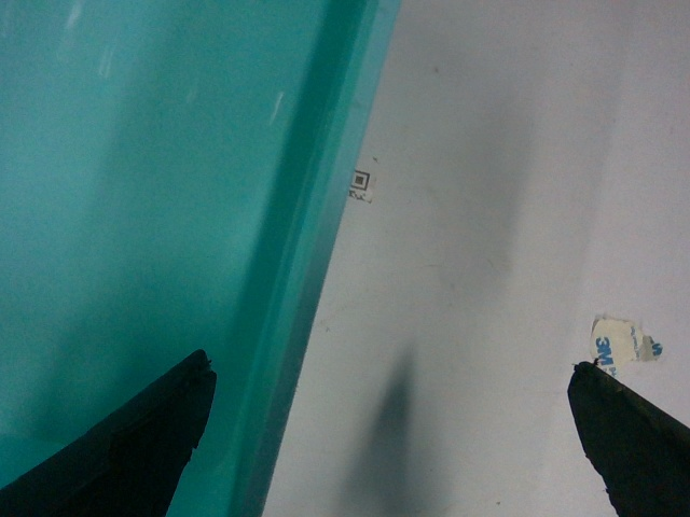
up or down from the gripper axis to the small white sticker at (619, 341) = down
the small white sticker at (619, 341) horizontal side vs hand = right
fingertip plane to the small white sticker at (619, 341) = 7.3 cm
